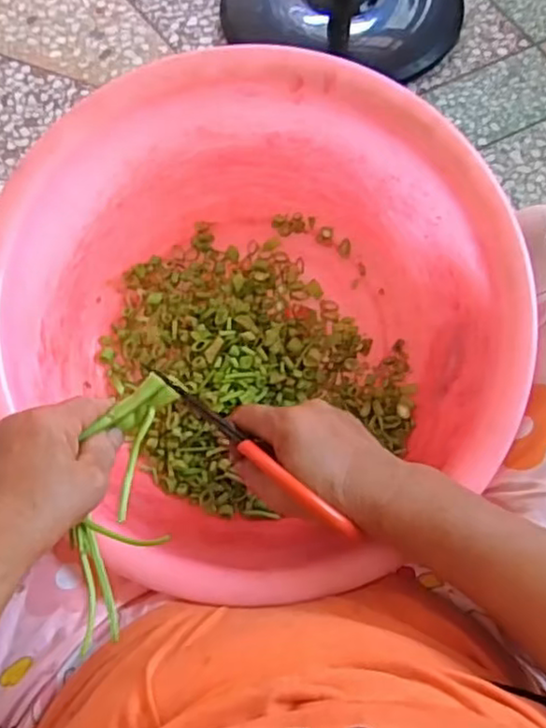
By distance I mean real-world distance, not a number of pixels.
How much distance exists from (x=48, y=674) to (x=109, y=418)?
0.160m

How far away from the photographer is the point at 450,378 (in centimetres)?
49.6

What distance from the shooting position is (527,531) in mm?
360

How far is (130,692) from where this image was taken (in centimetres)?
32.1

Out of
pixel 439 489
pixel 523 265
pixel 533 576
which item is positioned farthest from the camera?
pixel 523 265

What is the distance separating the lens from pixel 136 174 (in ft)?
1.685

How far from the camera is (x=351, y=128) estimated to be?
0.485m

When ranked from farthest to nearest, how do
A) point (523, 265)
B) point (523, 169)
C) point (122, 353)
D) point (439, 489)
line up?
point (523, 169)
point (122, 353)
point (523, 265)
point (439, 489)

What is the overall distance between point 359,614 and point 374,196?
1.051 ft

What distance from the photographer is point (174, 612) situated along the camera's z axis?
0.398 meters

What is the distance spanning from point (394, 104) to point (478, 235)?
0.104m

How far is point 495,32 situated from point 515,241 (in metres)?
0.947

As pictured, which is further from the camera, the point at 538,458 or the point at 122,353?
the point at 122,353

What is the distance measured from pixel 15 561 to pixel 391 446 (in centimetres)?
29.2

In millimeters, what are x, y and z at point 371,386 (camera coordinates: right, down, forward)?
(81, 19, 540)

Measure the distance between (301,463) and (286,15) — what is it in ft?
3.405

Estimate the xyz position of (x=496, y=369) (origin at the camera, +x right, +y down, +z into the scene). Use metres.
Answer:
(0.149, 0.004, 0.437)

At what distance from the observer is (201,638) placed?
352mm

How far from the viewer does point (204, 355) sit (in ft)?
1.697

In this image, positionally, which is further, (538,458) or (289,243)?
(289,243)

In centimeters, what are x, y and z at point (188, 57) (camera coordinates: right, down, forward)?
(-5.7, -20.5, 45.1)

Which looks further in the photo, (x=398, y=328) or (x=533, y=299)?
(x=398, y=328)

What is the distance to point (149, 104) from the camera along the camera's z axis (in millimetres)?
468
